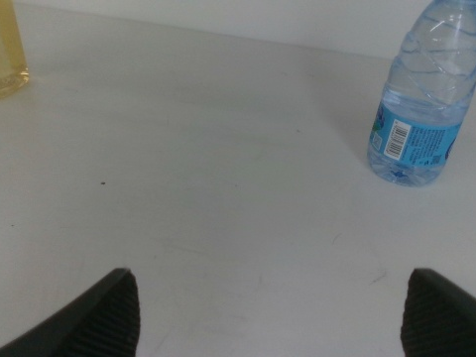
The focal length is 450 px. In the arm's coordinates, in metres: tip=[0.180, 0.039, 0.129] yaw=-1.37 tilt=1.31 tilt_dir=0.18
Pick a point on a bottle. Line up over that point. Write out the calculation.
Bottle: pixel (430, 84)
Going straight down, the gripper lands: below the picture
Gap right in the picture ≈ 0.123 m
Gap up in the picture ≈ 0.225 m
Picture right, in the arm's axes = (cos(yaw), sin(yaw)) = (cos(-1.37), sin(-1.37)) = (0.199, -0.980)
Picture up, in the arm's axes = (-sin(yaw), cos(yaw)) = (0.980, 0.199)
Move = gap right · picture right + gap up · picture up = 0.123 · (0.199, -0.980) + 0.225 · (0.980, 0.199) = (0.245, -0.076) m
Goal = tip + move = (0.180, 0.039) + (0.245, -0.076) = (0.425, -0.037) m
Length of the move = √(0.245² + (-0.076)²) = 0.257 m
Already lined up (within 0.02 m)? 0.257 ≥ 0.02, so no
